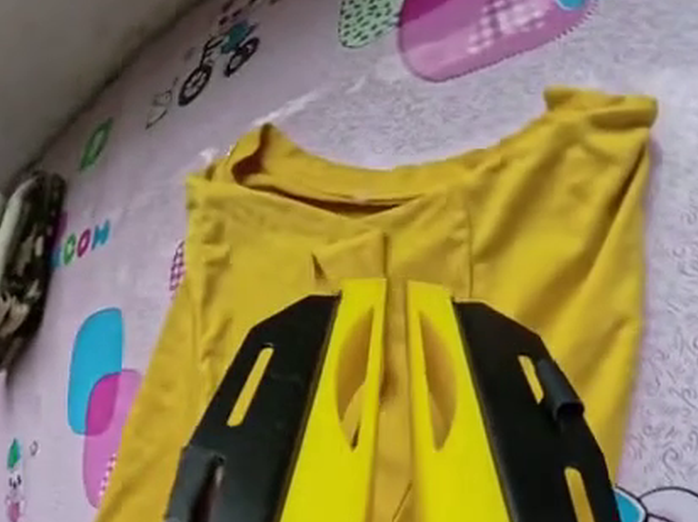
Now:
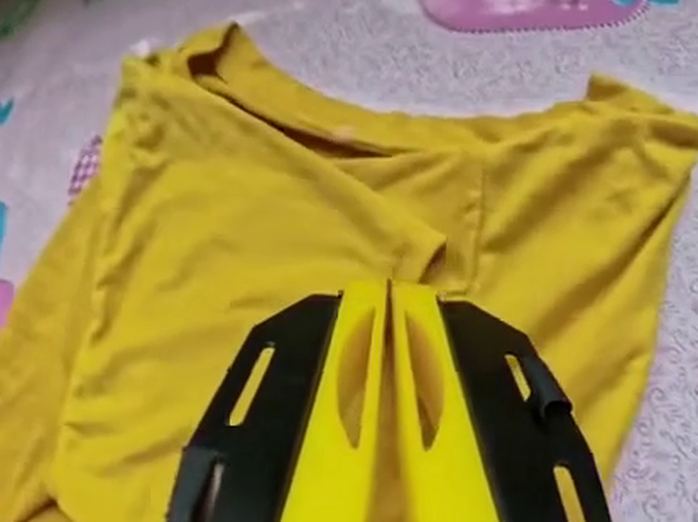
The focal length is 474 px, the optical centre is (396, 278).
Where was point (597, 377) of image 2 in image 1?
[589, 351]
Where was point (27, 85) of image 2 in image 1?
[118, 207]
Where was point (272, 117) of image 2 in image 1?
[308, 195]
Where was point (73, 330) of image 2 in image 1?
[191, 398]
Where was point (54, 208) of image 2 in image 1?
[161, 304]
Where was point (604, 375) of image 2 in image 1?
[595, 349]
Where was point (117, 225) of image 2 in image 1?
[205, 309]
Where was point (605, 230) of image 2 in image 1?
[570, 222]
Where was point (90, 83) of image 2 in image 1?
[169, 196]
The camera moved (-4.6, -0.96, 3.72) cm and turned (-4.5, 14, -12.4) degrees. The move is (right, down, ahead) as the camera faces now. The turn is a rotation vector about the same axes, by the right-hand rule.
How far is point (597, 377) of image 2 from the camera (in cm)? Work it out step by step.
Match in image 1: (589, 351)
Lens distortion: too large to triangulate
Depth by eye: about 15.7 cm
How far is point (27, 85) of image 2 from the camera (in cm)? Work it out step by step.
Match in image 1: (118, 207)
Lens distortion: too large to triangulate
Depth by eye: about 36.2 cm
